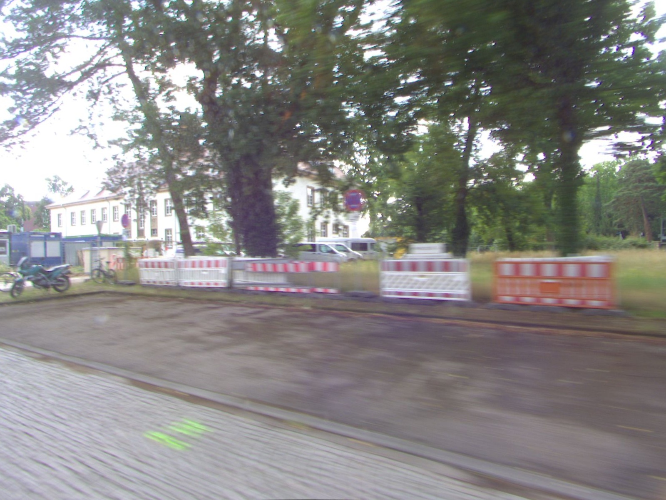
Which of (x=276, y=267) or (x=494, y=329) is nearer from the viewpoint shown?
(x=494, y=329)

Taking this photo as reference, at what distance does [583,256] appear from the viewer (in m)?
9.08

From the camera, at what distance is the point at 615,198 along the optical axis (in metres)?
83.2

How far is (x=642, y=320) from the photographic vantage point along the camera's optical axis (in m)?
7.88

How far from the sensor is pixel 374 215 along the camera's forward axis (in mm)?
31302

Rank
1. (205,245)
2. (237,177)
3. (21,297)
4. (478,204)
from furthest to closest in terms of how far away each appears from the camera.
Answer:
1. (478,204)
2. (205,245)
3. (237,177)
4. (21,297)

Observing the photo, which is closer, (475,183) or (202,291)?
(202,291)

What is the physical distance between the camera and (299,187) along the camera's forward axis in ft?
141

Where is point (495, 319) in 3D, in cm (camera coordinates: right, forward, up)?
(317, 822, -132)

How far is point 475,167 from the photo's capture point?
31.1 meters

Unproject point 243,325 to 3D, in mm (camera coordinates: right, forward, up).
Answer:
(-1846, 8256, -1486)

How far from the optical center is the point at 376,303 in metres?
10.6

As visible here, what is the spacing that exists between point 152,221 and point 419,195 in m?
38.5

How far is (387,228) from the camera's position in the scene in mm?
30034

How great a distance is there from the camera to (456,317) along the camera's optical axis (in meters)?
8.56

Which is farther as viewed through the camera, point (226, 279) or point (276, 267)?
point (226, 279)

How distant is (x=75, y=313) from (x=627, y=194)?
92.6 meters

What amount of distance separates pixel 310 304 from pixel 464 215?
26.0 metres

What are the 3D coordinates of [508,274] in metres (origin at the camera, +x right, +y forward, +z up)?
(3.85, 9.25, -0.53)

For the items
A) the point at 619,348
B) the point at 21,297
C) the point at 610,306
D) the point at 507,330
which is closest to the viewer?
the point at 619,348

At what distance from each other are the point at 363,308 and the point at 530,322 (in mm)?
3493

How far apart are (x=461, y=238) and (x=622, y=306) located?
2521 cm

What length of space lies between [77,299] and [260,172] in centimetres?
827
